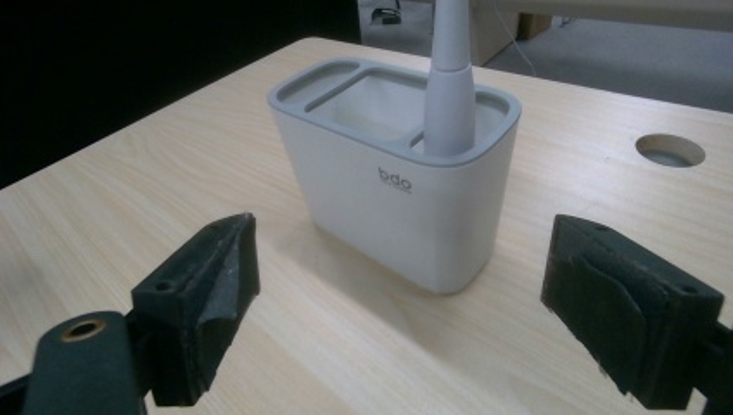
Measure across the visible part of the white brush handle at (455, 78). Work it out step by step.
Physical size ~ 1.7 cm
Edges: (429, 78), (472, 78)
Size in pixels = 472 - 429 = 43 px
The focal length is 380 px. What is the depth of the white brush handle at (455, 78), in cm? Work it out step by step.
Distance from the camera = focal length * physical size / size in pixels = 380 * 1.7 / 43 = 15.0 cm
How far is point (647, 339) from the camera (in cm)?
6.8
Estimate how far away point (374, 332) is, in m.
0.234
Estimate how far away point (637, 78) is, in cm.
148.8
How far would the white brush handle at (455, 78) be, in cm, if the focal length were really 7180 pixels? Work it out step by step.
Distance from the camera = focal length * physical size / size in pixels = 7180 * 1.7 / 43 = 283.9 cm
